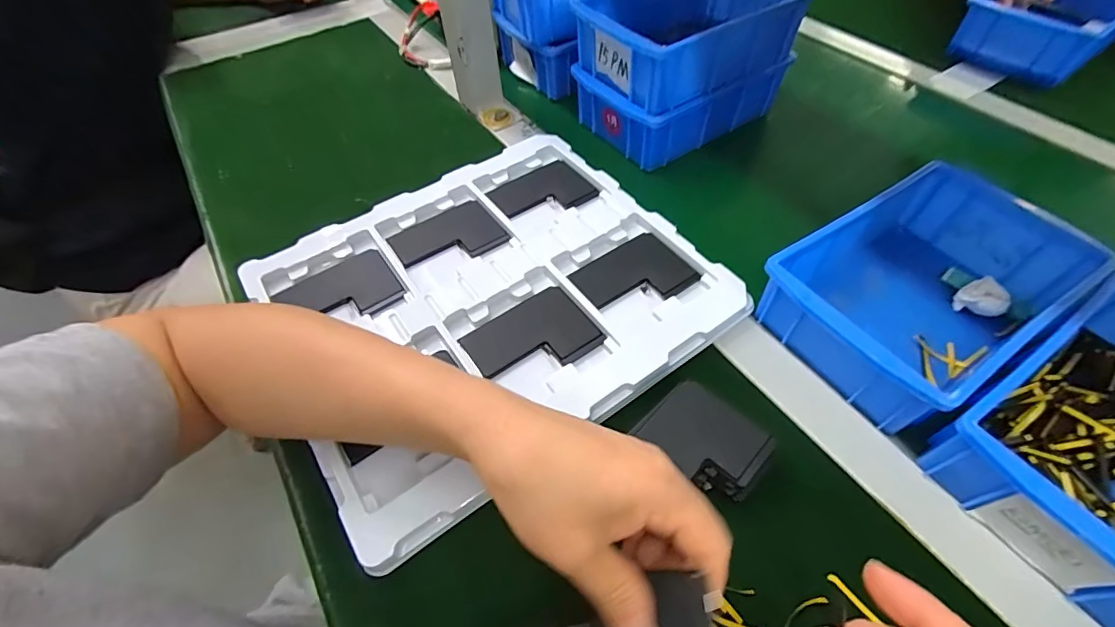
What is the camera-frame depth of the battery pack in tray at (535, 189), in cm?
45.9
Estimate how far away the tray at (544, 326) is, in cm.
38.6
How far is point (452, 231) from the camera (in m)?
0.42
